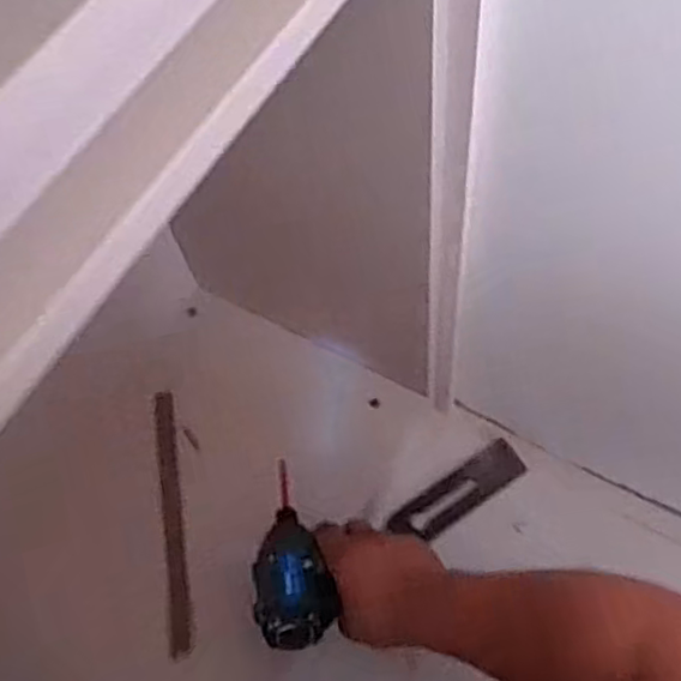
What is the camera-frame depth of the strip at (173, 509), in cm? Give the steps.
Edges: (164, 391), (183, 657)
Real span parallel to the image plane ≈ 27.1 cm
Span in pixels = √((183 − 164)² + (657 − 391)²) = 267 px
Focal length ≈ 800 px
Distance from the camera = focal length × real span / span in pixels = 800 × 27.1 / 267 = 81.2 cm
